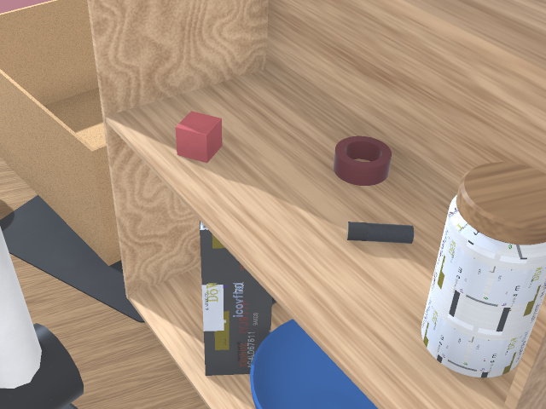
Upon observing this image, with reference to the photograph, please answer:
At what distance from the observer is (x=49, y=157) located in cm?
89.5

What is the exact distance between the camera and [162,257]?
0.835 meters

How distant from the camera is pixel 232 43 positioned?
2.391ft

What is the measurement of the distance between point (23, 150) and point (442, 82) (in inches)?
24.32

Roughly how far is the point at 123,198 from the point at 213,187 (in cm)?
18.5

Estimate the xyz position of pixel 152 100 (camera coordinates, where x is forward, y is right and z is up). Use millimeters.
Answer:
(709, -119, 102)

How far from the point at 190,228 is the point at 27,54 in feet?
1.549

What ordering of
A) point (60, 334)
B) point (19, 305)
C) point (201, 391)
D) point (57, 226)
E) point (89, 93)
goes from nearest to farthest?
1. point (19, 305)
2. point (201, 391)
3. point (60, 334)
4. point (57, 226)
5. point (89, 93)

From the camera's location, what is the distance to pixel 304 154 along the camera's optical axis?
64.6cm

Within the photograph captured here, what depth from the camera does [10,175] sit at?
1.029 metres

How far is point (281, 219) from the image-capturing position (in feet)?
1.877

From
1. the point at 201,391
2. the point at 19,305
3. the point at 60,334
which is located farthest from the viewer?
the point at 60,334

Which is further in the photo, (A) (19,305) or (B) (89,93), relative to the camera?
(B) (89,93)

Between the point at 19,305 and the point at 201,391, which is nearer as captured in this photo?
the point at 19,305

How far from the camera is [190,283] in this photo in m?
0.857

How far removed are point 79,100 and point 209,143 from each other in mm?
640

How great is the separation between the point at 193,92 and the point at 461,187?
391 mm

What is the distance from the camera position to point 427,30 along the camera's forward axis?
55.7 cm

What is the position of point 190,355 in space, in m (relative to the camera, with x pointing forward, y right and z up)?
(0.770, -0.088, -0.163)

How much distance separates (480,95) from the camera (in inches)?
21.05

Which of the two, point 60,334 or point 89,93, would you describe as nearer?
point 60,334

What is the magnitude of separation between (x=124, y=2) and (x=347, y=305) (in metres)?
0.338

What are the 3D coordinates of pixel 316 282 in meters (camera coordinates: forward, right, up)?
(0.517, 0.032, -0.056)
